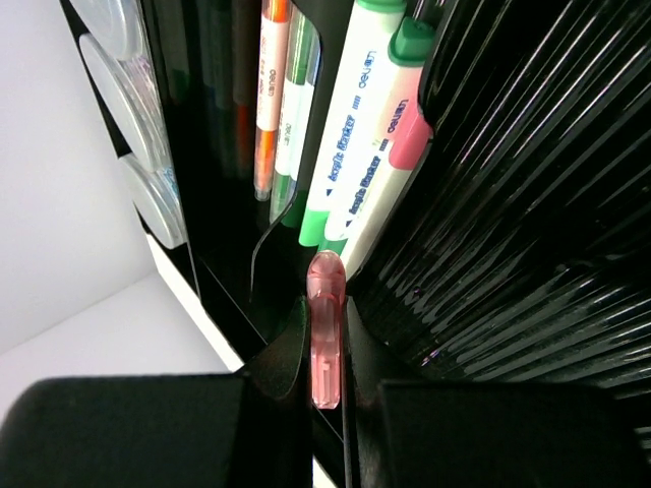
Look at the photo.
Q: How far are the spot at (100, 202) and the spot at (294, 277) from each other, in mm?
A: 504
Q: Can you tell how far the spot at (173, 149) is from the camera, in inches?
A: 6.3
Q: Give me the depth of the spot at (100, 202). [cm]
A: 60.5
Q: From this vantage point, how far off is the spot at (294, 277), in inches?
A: 9.3
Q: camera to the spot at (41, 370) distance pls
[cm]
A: 79.3
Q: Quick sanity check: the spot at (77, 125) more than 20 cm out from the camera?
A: Yes.
